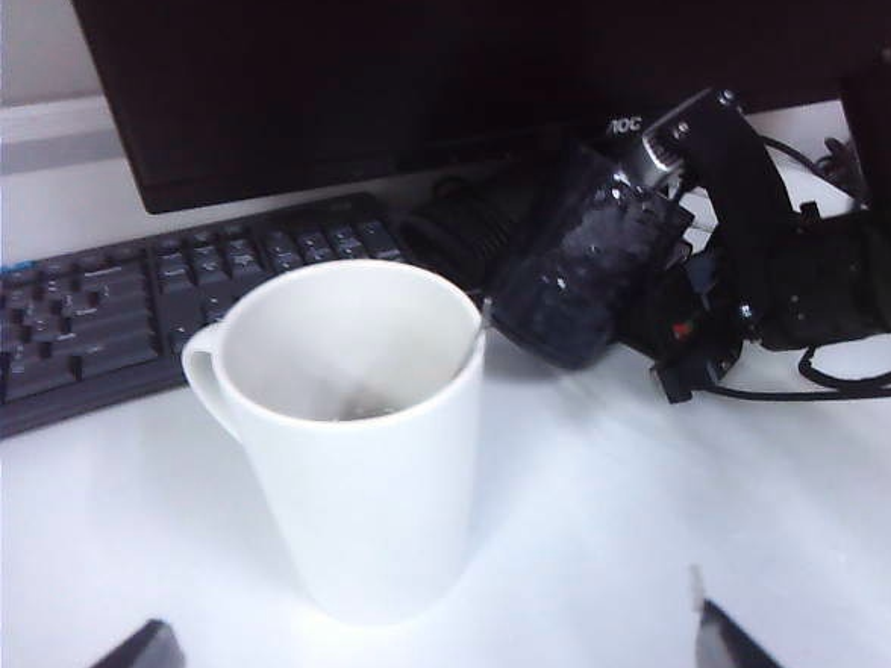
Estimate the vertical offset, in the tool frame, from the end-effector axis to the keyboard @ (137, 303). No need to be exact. Move the gripper 8 cm down.
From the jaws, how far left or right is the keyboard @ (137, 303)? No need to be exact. I'd say 20 cm left.
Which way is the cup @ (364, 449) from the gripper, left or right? Easy: left.
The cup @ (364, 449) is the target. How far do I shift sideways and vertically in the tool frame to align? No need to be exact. Move the gripper 3 cm left and 4 cm down.
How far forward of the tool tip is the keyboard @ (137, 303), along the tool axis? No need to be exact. About 29 cm.
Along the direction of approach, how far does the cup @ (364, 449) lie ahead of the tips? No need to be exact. About 9 cm, forward only.
